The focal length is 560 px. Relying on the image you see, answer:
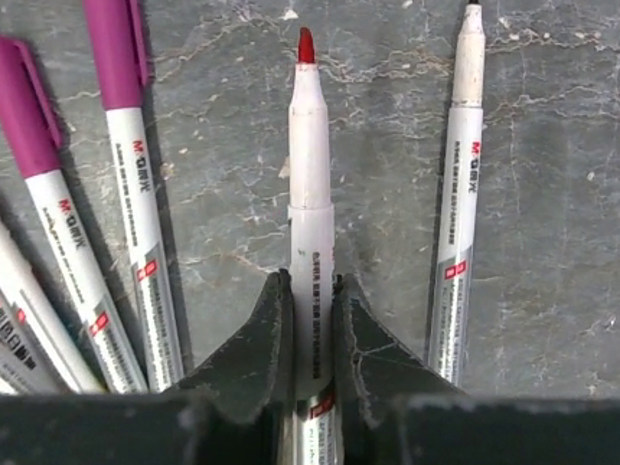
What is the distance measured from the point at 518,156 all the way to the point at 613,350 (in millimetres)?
74

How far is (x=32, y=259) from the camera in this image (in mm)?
178

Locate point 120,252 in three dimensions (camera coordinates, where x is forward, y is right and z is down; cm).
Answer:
(17.8, -5.9, 0.6)

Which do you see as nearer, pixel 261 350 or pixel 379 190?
pixel 261 350

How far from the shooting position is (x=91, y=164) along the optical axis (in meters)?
0.173

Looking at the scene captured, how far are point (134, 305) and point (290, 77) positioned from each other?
87 mm

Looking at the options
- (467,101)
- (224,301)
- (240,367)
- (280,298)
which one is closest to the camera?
(240,367)

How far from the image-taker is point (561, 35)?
6.53 inches

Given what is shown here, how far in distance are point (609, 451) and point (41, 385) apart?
173 millimetres

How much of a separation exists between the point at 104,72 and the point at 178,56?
0.022 m

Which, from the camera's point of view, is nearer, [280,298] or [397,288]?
[280,298]

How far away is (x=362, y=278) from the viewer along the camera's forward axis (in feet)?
0.589

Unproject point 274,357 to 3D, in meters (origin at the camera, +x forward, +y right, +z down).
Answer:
(0.091, -0.006, 0.020)

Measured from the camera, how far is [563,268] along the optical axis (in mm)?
179

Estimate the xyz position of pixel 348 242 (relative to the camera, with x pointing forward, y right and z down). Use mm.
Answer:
(177, 12, 3)

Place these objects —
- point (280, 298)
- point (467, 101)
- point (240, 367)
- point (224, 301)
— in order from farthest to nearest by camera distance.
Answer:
point (224, 301) > point (467, 101) > point (280, 298) > point (240, 367)

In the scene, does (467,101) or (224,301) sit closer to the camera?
(467,101)

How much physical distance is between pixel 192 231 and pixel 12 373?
66 mm

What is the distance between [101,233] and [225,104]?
56 millimetres

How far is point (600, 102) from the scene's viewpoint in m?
0.170

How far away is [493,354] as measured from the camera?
184 millimetres

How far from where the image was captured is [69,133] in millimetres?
171

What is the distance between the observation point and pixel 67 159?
0.172m
